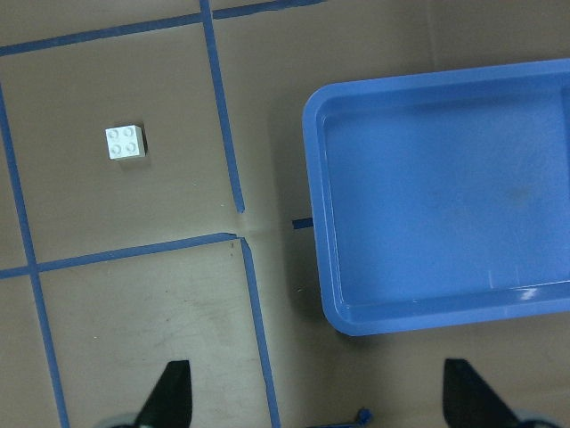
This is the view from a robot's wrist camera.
Prompt: Please verify whether the lens is less than 28 centimetres from the tray near column 444, row 197. (yes/no)
Response: No.

Prompt: Estimate the true distance between the block near column 125, row 141 and the tray near column 444, row 197. (in cm)
Response: 35.3 centimetres.

Prompt: What's the depth of the block near column 125, row 141 in this frame (cm)?
Response: 43.9 centimetres.

